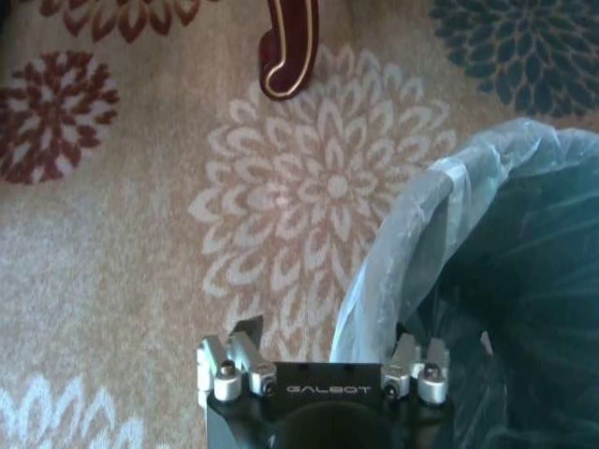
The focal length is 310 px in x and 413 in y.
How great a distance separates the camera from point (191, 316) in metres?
0.41

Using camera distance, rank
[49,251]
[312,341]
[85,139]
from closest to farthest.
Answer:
[312,341], [49,251], [85,139]

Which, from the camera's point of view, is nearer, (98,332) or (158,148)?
(98,332)

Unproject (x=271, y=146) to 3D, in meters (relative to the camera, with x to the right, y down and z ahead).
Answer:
(-0.049, -0.096, 0.491)

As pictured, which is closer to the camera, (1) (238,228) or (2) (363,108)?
(1) (238,228)

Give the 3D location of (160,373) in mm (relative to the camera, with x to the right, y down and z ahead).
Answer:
(-183, 143, 388)

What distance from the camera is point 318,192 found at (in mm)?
464

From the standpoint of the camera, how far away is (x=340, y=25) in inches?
22.06

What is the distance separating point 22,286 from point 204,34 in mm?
418

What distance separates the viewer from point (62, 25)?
0.58m

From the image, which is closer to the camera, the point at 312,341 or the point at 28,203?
the point at 312,341

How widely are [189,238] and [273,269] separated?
131mm

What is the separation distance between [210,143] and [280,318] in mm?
245

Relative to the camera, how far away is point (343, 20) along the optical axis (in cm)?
56.4

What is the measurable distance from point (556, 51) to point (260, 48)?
0.53m

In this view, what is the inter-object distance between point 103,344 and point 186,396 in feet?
0.42

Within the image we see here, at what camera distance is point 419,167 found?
47.6cm

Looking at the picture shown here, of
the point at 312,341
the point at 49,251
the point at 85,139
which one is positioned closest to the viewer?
the point at 312,341

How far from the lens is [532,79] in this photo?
52.3 centimetres

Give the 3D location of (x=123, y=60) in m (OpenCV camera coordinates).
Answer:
(-0.327, -0.226, 0.551)

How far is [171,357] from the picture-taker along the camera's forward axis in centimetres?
39.4

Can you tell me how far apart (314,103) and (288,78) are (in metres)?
0.06

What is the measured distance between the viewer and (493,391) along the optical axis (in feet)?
1.19
